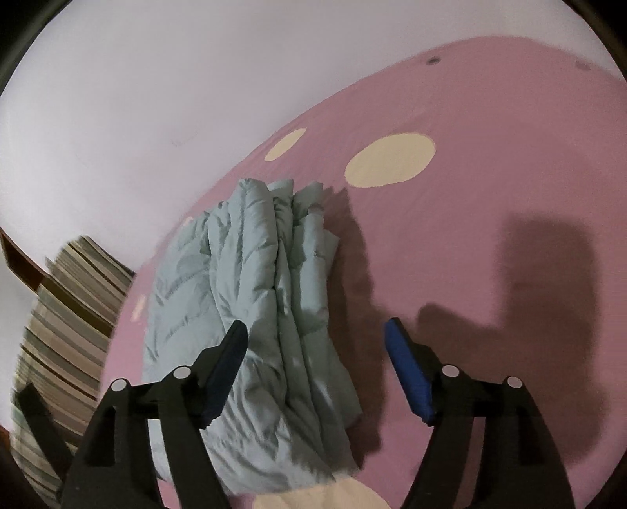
If I'm looking through this camera, how far away is point x=126, y=203, in metres? Answer in a sentence.
Measured from the camera, point x=126, y=203 is 0.733 metres away.
Estimate the distance from the camera to point x=191, y=420. Use metres. Answer in a sentence.
Point x=191, y=420 has a depth from the camera of 0.050 metres.
Based on this photo, what's the distance between point x=253, y=105 and point x=251, y=413, in metres? Answer in a sentence.
The real-world distance between point x=253, y=105 and point x=251, y=413 is approximately 0.701 metres.
point x=251, y=413 further from lens than point x=210, y=394
Yes.
Find the depth of point x=414, y=374. Use metres. Answer in a sentence.
The camera sees point x=414, y=374 at a depth of 0.075 metres.
What's the depth to point x=253, y=105, in metres? Answer in a sentence.
The depth of point x=253, y=105 is 0.552 metres.
what is distance of point x=395, y=347 to the camera
Use metres. Answer in a sentence.
Looking through the camera, point x=395, y=347 is about 0.095 metres away.
